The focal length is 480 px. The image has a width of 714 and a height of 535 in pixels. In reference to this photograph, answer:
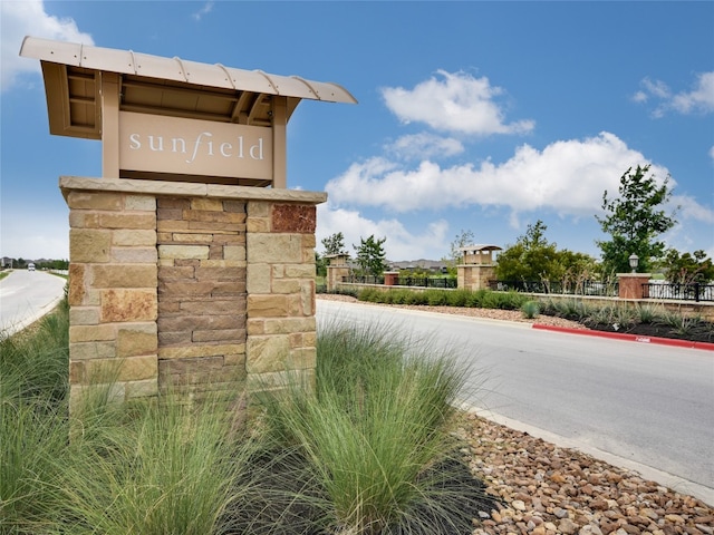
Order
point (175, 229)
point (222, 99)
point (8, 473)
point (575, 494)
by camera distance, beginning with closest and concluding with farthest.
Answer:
point (8, 473)
point (575, 494)
point (175, 229)
point (222, 99)

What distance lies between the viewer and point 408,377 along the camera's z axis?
4.02 m

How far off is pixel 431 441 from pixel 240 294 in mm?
2272

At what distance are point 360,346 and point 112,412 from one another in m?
2.77

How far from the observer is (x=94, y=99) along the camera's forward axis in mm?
5191

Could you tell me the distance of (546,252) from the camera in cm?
2527

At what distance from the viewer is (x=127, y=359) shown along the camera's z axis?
4164 millimetres

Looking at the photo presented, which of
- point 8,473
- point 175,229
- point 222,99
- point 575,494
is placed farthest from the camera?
point 222,99

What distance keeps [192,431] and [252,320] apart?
1.64 m

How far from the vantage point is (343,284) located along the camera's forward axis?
37.1 m

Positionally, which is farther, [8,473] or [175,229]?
[175,229]

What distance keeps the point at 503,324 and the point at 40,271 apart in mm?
84799

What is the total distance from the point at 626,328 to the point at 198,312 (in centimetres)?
1374

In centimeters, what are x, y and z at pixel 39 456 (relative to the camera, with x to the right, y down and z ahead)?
(-188, 112, 285)

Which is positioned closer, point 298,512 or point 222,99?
point 298,512

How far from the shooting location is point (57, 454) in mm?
3115

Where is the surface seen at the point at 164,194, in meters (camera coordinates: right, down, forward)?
(-1.70, -0.64, 4.25)

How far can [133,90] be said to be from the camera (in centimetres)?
503

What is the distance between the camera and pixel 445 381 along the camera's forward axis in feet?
13.7

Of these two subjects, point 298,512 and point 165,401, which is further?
point 165,401

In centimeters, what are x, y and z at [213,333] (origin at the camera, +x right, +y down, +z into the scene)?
(-134, 62, 449)

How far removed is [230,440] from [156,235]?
6.76 ft

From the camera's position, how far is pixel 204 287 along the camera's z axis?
4.46 meters
